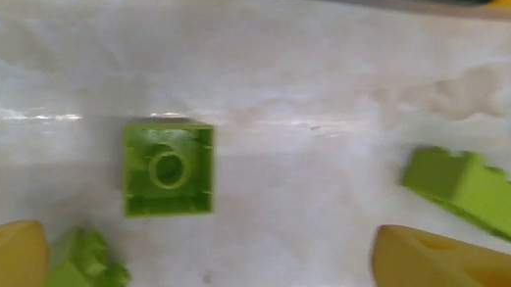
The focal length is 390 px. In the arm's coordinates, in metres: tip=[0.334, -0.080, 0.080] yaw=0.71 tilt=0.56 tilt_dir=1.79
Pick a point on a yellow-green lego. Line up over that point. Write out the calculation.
Yellow-green lego: pixel (475, 191)
Spot straight below the gripper: (174, 202)
Error right in the picture ~ 0.121 m
Error up in the picture ~ 0.000 m
Picture right, in the arm's axes = (cos(yaw), sin(yaw)) = (cos(0.71), sin(0.71)) = (0.758, 0.652)
Picture up, in the arm's axes = (-sin(yaw), cos(yaw)) = (-0.652, 0.758)
Move = error right * picture right + error up * picture up = 0.121 * (0.758, 0.652) + 0.000 * (-0.652, 0.758) = (0.092, 0.079) m
Goal = tip + move = (0.334, -0.080) + (0.092, 0.079) = (0.426, -0.001) m
Length of the move = sqrt(0.092**2 + 0.079**2) = 0.121 m
Lined up before the move (within 0.02 m)? 0.121 >= 0.02, so no
